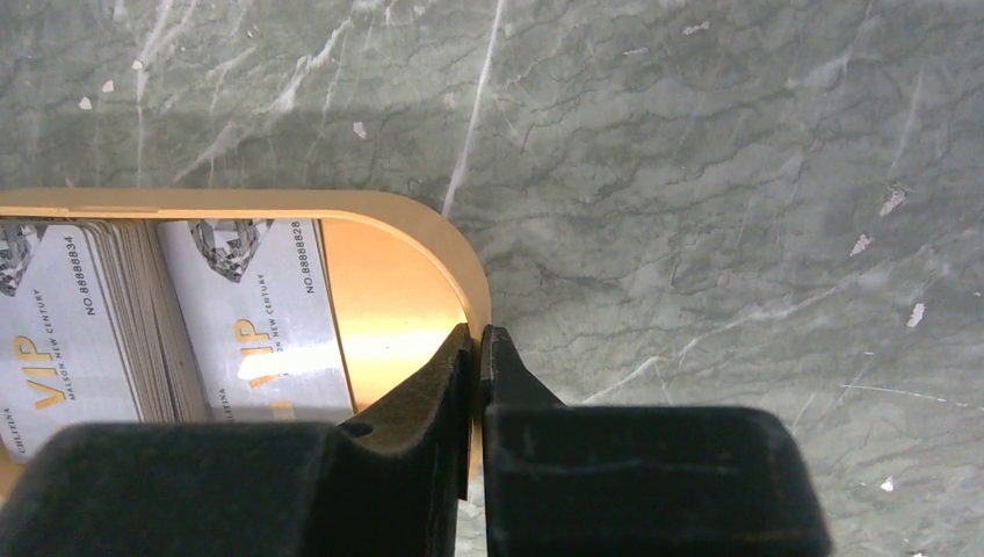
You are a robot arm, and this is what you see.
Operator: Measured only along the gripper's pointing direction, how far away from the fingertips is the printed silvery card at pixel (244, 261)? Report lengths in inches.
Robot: 1.1
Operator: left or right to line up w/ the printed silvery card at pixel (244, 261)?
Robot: left
